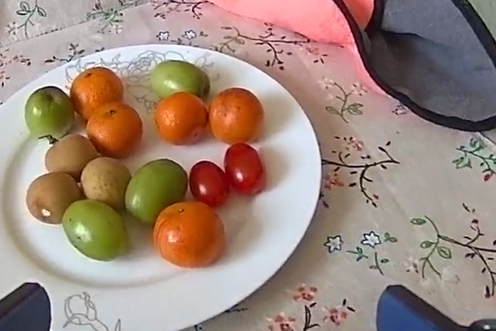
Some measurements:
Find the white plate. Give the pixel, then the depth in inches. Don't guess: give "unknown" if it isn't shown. (282, 210), 11.0 inches
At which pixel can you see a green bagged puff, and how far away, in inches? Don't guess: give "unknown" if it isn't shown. unknown
